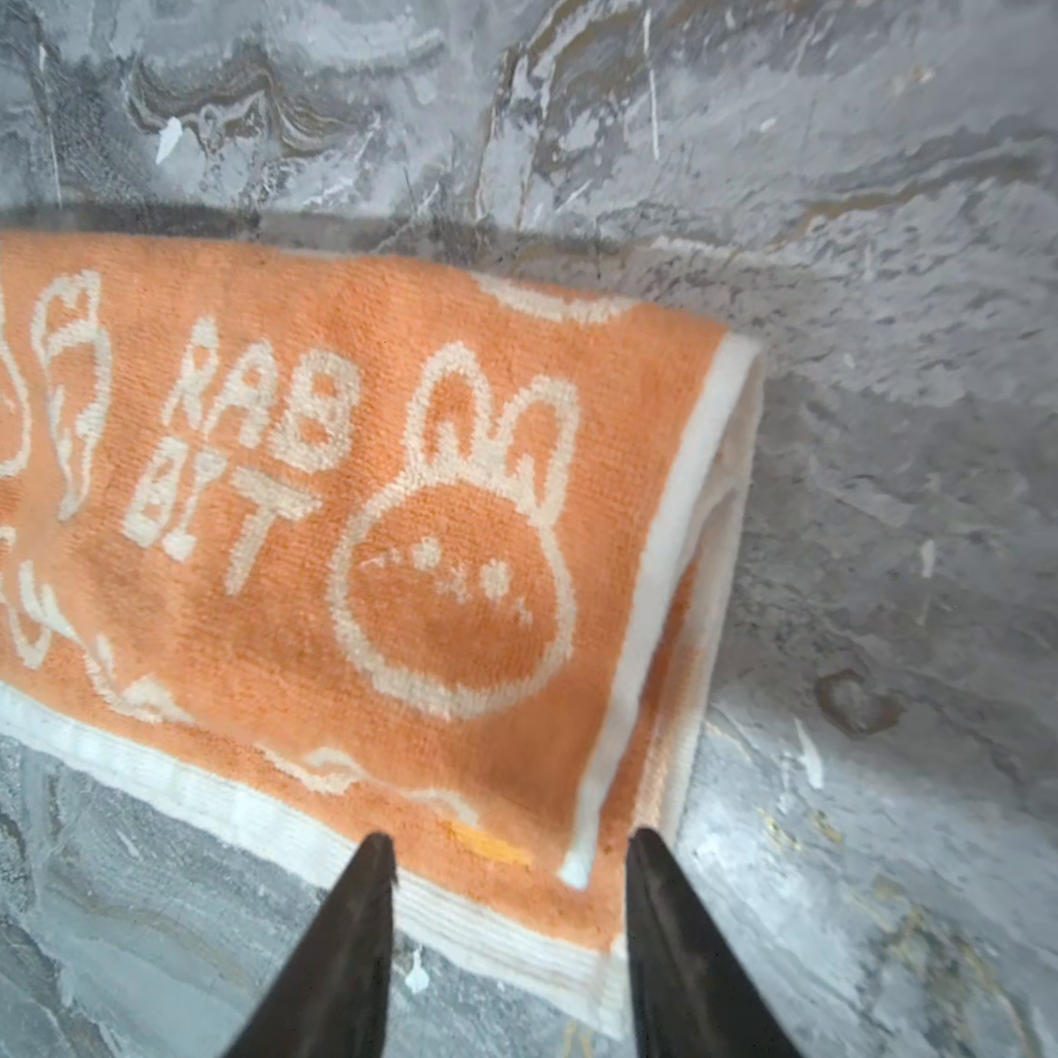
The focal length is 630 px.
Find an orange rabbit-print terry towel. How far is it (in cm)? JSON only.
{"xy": [324, 517], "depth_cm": 13.2}
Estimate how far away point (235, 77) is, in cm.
16.5
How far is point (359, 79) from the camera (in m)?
0.151
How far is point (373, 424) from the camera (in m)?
0.127
